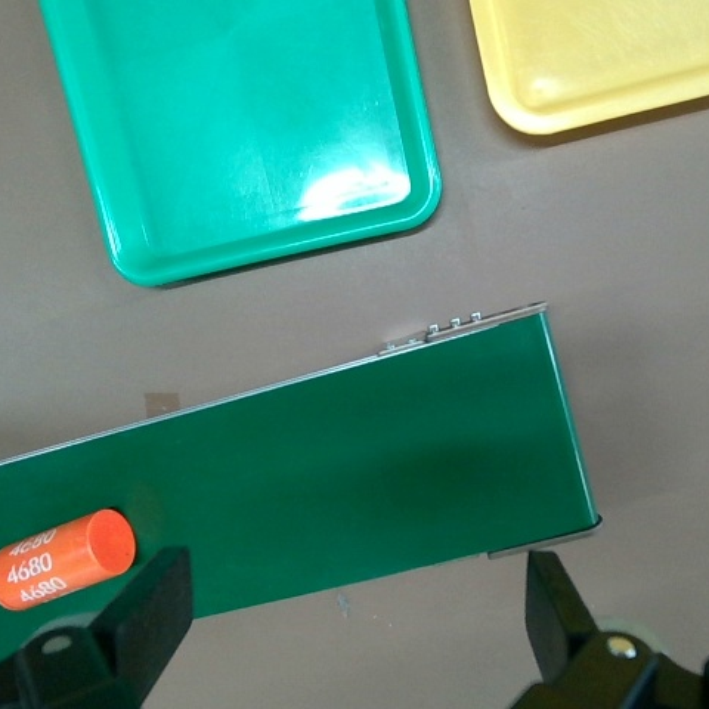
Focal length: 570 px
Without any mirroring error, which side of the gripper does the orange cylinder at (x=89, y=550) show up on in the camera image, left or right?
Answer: Left.
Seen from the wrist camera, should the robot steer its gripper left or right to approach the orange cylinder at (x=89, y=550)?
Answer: Left.
